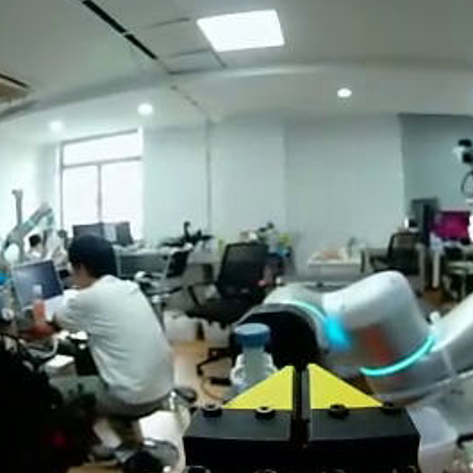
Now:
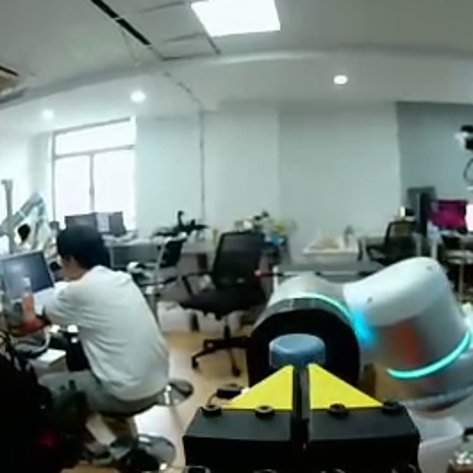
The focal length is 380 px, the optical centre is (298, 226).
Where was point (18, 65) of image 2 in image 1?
[28, 77]
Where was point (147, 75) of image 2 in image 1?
[154, 88]
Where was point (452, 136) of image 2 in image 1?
[451, 150]
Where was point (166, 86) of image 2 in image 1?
[173, 99]
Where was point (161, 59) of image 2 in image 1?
[168, 73]
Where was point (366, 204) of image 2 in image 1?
[371, 215]
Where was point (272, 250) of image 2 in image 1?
[276, 261]
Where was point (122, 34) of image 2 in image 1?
[129, 49]
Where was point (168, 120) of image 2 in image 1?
[175, 132]
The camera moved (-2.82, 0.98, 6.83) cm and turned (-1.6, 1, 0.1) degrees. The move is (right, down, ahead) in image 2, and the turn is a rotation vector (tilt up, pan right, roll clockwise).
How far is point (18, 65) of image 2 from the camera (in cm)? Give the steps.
Match in image 1: (28, 77)
Lens distortion: too large to triangulate
Estimated depth ≈ 260.2 cm
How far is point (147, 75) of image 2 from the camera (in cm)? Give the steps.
Match in image 1: (154, 88)
Lens distortion: too large to triangulate
Estimated depth ≈ 335.0 cm
